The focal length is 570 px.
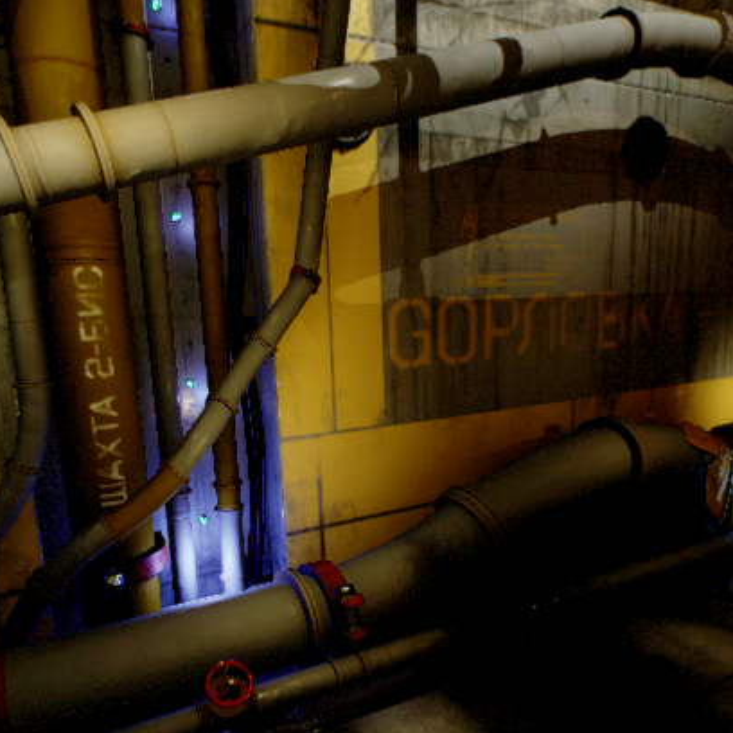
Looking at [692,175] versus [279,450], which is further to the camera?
[692,175]

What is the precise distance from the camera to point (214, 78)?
19.7 ft

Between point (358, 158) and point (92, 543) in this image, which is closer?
point (92, 543)

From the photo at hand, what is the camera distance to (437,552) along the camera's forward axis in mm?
5637

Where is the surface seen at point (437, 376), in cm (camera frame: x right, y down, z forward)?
(82, 16, 705)

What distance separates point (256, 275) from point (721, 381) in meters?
7.94

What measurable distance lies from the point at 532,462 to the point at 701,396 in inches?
188

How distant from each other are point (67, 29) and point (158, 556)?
4518 mm

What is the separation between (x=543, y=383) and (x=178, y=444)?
5009 millimetres

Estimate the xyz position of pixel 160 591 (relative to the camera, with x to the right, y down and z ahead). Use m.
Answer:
(-2.24, 2.47, 5.82)

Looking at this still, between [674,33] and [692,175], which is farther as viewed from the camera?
[692,175]

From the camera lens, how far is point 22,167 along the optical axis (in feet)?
11.9

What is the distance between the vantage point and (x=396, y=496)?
682 centimetres

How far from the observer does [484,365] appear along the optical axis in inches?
292

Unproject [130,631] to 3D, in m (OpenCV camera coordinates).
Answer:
(-1.93, 2.17, 4.30)

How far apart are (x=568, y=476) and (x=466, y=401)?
1.50m

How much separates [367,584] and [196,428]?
2163mm

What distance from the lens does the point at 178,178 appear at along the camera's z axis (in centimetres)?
584

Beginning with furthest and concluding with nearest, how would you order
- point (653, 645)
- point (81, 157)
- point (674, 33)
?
point (674, 33) → point (653, 645) → point (81, 157)

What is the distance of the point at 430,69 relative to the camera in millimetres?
5310

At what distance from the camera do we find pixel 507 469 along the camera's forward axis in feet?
21.1

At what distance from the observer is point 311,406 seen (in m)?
6.19

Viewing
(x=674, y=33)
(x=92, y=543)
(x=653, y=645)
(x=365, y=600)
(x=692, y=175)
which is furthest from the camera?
(x=692, y=175)
